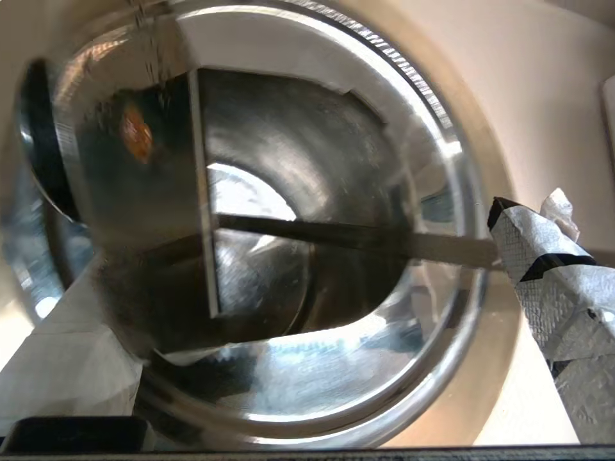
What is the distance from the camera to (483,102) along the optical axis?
0.279m

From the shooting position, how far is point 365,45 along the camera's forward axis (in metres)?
0.238

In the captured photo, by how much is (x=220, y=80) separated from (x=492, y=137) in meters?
0.180

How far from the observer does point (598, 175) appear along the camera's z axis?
0.309 meters

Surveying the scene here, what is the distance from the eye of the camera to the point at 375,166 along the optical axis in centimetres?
22.9

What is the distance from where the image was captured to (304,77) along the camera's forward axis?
0.719ft

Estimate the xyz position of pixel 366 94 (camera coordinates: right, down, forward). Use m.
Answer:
(0.033, -0.077, 0.235)

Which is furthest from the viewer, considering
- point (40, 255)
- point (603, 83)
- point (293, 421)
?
point (603, 83)

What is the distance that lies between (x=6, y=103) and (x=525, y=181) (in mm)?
291

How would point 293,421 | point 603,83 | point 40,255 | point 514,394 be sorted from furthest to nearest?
1. point 603,83
2. point 514,394
3. point 293,421
4. point 40,255

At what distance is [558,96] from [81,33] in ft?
1.038

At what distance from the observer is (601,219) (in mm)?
301

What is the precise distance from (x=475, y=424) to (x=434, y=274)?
8.2 centimetres

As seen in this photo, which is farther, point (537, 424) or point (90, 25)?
point (537, 424)

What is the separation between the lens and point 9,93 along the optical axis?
0.159 metres

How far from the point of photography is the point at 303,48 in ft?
0.738

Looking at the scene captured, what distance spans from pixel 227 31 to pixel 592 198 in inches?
10.89

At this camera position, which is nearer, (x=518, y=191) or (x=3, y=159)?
(x=3, y=159)

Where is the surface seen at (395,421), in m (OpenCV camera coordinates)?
(0.041, 0.090, 0.194)

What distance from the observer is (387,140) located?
9.23 inches

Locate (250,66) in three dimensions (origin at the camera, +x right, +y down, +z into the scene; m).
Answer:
(-0.029, -0.084, 0.210)

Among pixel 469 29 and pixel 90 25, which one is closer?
pixel 90 25

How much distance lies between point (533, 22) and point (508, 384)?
0.267 m
